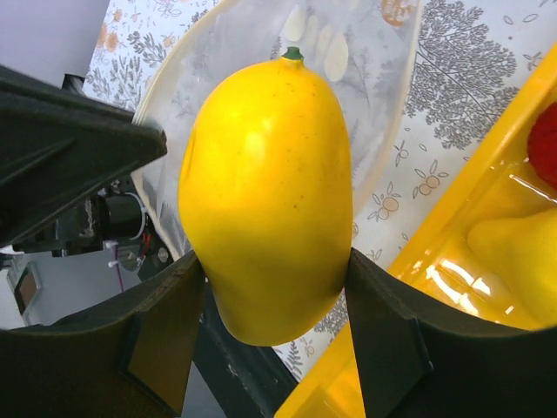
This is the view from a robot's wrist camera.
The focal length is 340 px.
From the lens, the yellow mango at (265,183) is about 9.9 centimeters away.
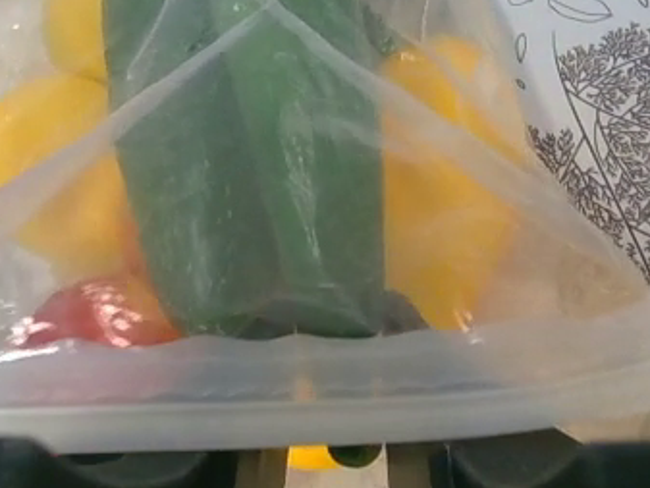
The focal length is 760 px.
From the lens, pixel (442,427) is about 8.0 centimeters away.
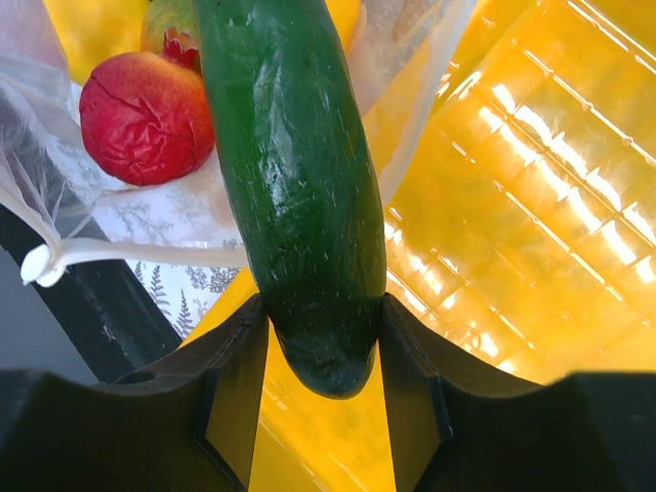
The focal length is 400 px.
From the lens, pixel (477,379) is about 7.2 centimeters away.
